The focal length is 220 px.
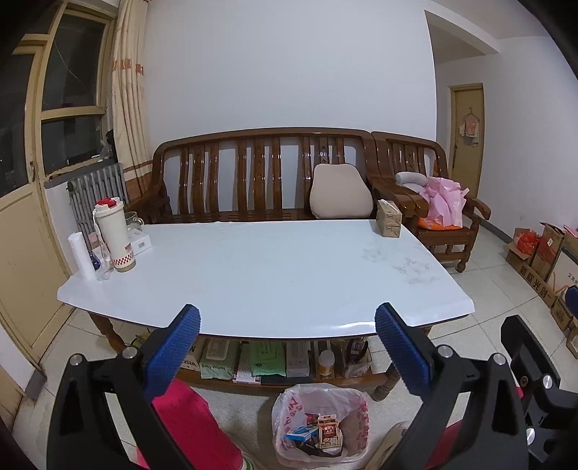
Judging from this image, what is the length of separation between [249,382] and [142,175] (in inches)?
58.85

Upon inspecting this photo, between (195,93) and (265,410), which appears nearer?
(265,410)

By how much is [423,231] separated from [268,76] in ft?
4.780

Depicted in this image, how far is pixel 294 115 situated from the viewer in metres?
1.403

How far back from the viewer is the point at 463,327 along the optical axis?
826mm

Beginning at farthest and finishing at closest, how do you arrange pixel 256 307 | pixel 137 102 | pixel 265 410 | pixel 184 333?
pixel 137 102
pixel 265 410
pixel 256 307
pixel 184 333

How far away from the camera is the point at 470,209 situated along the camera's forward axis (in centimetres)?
110.8

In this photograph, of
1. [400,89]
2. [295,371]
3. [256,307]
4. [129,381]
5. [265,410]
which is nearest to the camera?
[129,381]

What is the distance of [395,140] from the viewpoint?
140.9 cm

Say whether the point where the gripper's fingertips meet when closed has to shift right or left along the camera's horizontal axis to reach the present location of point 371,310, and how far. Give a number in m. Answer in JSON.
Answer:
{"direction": "right", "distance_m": 0.152}

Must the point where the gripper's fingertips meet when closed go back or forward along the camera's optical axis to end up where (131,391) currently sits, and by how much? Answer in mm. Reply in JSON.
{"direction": "back", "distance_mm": 87}

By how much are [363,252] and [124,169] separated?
1531mm

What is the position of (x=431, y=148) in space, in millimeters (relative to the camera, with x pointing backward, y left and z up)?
(-1408, -1171, 769)

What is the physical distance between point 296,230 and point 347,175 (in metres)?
0.890

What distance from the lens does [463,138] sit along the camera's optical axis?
7.221 feet

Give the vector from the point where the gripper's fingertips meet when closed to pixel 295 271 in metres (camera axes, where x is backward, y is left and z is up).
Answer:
(-0.358, -0.019, -0.027)

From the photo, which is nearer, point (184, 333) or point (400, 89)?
point (184, 333)

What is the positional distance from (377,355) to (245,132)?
155.8 centimetres

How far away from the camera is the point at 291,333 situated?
0.337 metres

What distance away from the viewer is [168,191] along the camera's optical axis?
61.71 inches

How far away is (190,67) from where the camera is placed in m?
1.170

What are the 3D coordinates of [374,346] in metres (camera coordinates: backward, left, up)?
(-0.833, -0.379, -0.449)

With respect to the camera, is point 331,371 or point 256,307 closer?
point 256,307

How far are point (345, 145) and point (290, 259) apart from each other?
1274mm

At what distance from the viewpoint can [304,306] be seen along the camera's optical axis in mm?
389

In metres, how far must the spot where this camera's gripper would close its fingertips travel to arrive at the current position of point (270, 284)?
0.323

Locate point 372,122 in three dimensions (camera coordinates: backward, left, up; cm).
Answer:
(-140.8, -64.8, 91.7)
